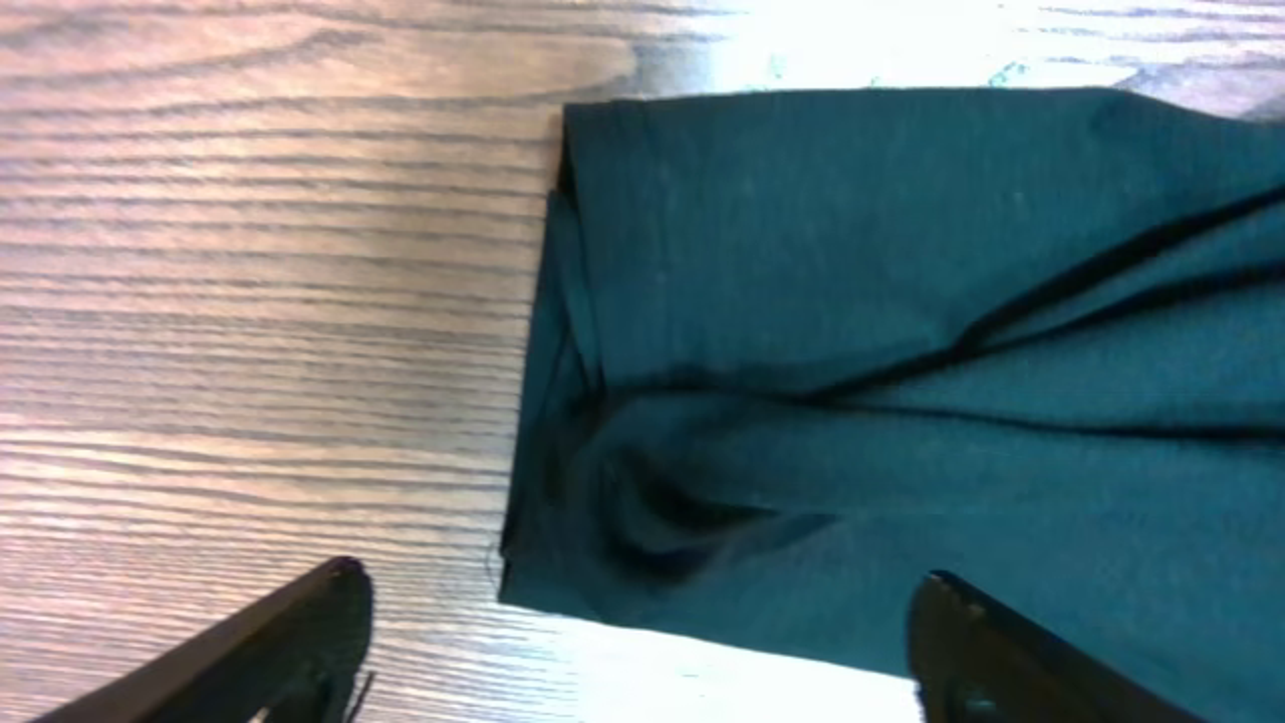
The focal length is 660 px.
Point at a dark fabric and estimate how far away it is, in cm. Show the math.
Pixel: (908, 352)
Opposite edges: (888, 671), (963, 91)
Apparent size = √((963 − 888)² + (671 − 91)²) = 585 px
Actual size ≈ 18.0 cm
Distance = focal length × actual size ÷ apparent size = 660 × 18.0 ÷ 585 = 20.3 cm
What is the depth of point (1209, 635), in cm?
20.5
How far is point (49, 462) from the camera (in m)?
0.215
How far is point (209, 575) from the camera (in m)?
0.224
